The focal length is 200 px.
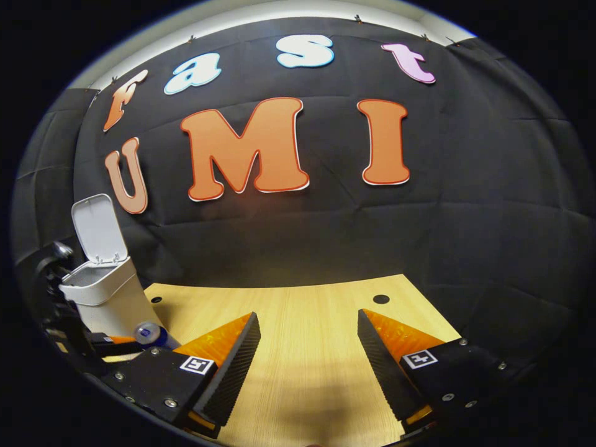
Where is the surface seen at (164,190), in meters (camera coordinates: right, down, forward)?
(-0.445, -0.129, 0.548)

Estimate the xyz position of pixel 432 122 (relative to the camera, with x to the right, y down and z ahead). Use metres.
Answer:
(0.455, -0.396, 0.476)

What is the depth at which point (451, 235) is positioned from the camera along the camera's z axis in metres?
0.59

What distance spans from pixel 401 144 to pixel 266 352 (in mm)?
746

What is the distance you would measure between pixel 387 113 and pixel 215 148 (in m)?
0.53

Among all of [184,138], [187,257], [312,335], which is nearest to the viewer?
[312,335]

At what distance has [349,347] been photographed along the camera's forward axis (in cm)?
36.7

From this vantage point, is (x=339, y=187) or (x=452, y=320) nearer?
(x=339, y=187)

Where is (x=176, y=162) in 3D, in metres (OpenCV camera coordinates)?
(-0.389, -0.222, 0.521)

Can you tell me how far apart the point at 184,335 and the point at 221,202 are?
1.525ft

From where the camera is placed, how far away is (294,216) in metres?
0.58

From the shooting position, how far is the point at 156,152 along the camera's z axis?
1.658 feet

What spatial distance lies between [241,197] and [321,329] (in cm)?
47.4

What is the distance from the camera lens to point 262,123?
486mm

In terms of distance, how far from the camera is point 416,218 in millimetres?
584

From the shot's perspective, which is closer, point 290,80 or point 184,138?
point 290,80

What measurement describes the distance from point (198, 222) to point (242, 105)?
437mm

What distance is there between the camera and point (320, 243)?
61.1 centimetres

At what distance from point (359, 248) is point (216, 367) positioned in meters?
0.60

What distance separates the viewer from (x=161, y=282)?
0.67m

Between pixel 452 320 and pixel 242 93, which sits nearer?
pixel 242 93

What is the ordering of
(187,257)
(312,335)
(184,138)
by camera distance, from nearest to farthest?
(312,335), (184,138), (187,257)

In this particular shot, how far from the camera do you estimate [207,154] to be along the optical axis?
0.51m
